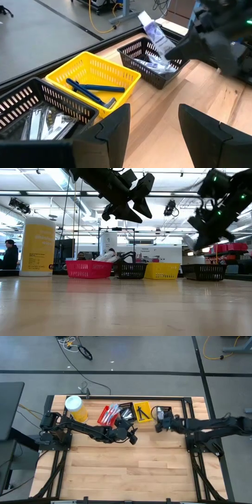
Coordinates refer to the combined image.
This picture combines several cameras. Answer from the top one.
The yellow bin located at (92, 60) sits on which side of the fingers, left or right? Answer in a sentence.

From the hand's current position, the yellow bin located at (92, 60) is to the left.

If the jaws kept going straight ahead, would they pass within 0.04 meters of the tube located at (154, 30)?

nope

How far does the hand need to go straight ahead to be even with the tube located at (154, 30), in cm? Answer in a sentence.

For the fingertips to be even with the tube located at (154, 30), the arm must advance 18.1 centimeters.

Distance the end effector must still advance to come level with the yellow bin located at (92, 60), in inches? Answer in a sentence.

In the pointing direction, the distance still to close between the jaws and the yellow bin located at (92, 60) is 10.0 inches.

